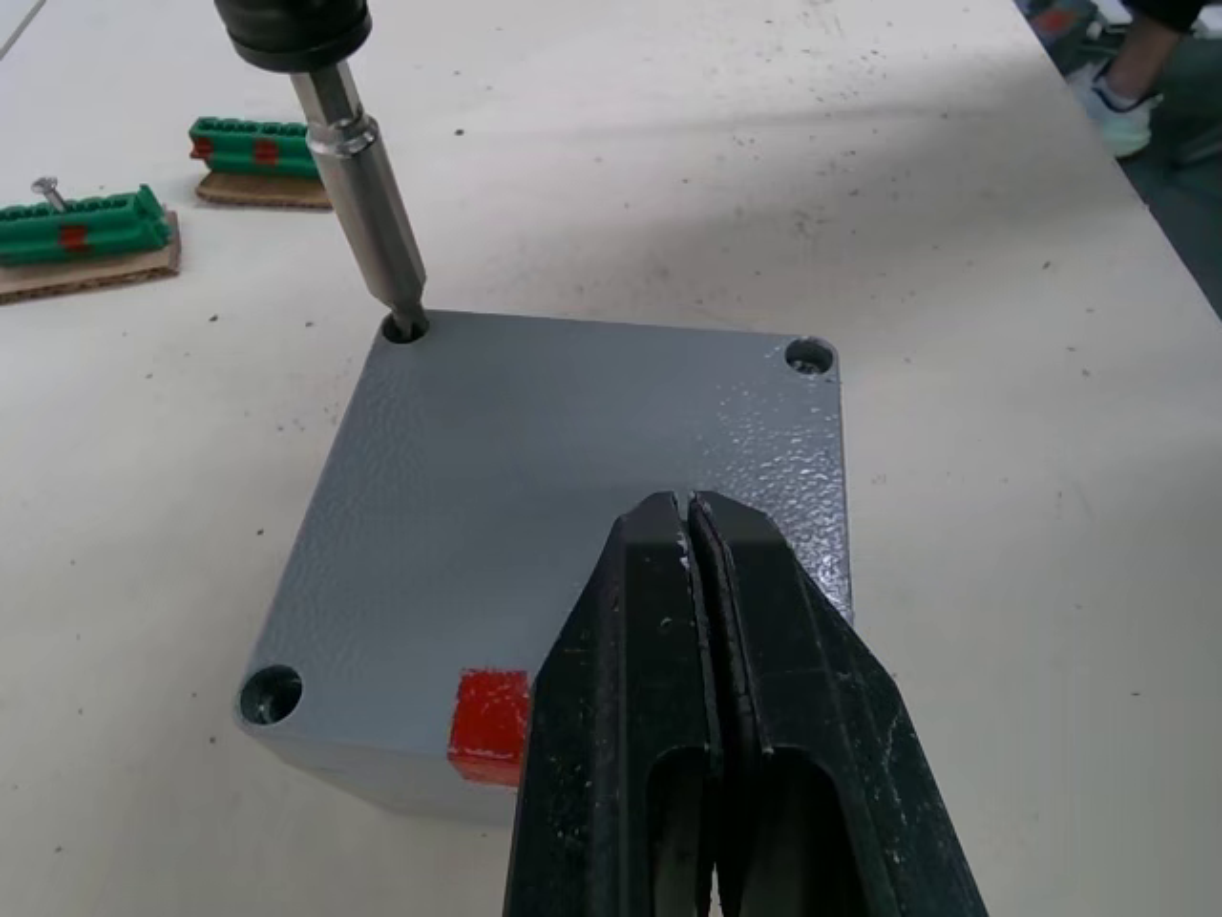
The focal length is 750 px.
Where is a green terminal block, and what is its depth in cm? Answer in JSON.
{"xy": [252, 148], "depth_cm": 21.7}
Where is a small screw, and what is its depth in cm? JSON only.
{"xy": [44, 186], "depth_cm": 19.2}
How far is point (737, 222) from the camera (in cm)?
21.6
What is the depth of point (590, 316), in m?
0.196
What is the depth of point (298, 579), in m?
0.099
